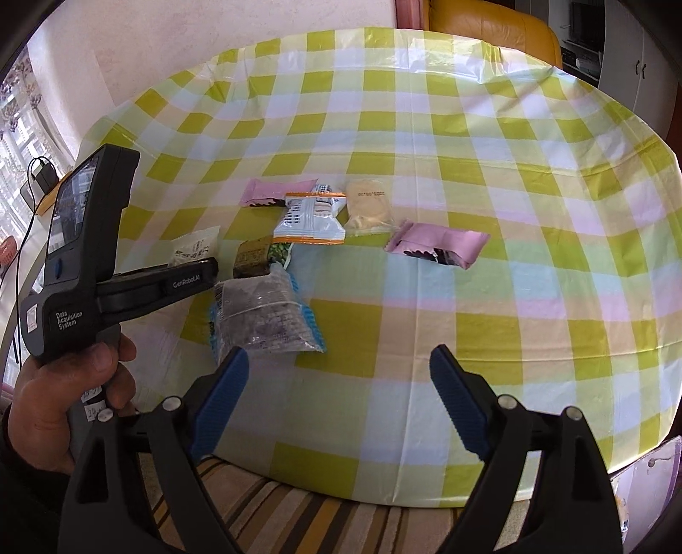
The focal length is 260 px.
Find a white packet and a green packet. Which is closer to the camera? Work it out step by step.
White packet: pixel (197, 245), depth ≈ 24.0 cm
Green packet: pixel (254, 258), depth ≈ 20.8 cm
Depths: 20.8 < 24.0
Closer: green packet
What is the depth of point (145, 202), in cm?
31.9
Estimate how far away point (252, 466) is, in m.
0.141
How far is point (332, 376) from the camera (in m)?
0.173
